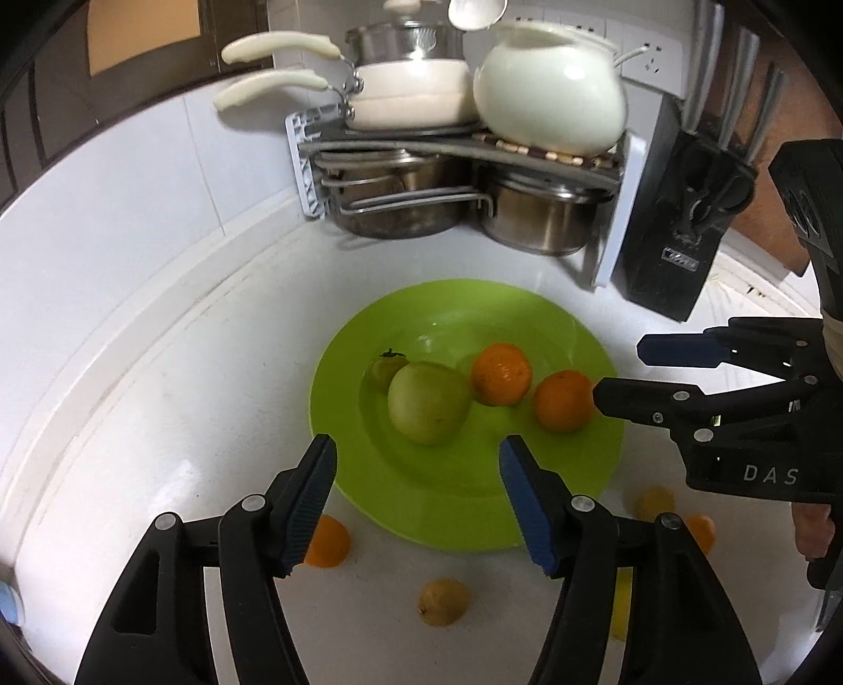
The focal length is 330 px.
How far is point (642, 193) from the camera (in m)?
0.27
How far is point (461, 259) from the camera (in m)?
0.34
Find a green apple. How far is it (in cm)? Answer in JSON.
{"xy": [427, 403], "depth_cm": 17.4}
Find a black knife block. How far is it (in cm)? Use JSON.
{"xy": [679, 226], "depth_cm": 21.4}
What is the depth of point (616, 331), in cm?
26.6
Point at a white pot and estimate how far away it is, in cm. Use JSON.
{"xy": [548, 100], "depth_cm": 18.6}
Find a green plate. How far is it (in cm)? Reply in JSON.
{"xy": [464, 294], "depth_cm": 27.8}
